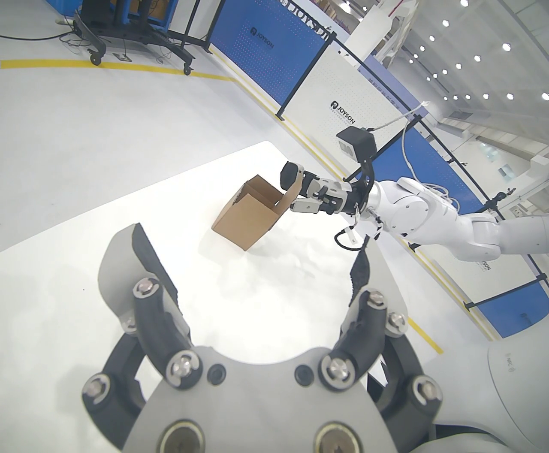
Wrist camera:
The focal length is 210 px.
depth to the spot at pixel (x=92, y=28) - 4.5 ft.
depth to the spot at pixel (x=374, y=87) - 7.9 ft.
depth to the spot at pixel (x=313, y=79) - 8.7 ft.
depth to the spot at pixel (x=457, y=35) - 11.7 ft.
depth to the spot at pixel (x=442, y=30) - 12.1 ft.
